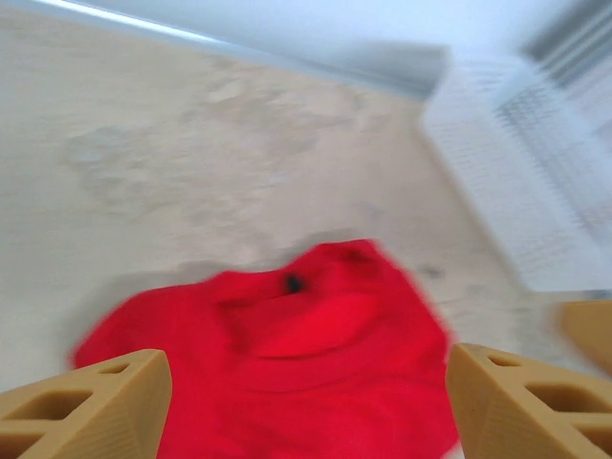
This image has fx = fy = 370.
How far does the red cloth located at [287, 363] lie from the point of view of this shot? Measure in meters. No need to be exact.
0.24 m
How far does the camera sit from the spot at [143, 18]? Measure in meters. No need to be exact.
0.37 m
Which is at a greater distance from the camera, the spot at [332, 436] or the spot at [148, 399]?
the spot at [332, 436]
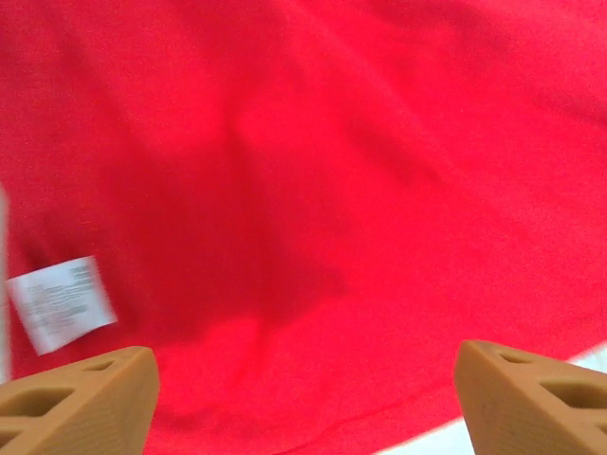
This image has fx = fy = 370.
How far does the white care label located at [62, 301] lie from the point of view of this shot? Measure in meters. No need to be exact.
0.14 m
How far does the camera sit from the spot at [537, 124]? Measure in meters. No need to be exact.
0.19 m
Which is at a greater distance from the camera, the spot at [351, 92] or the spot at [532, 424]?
the spot at [351, 92]
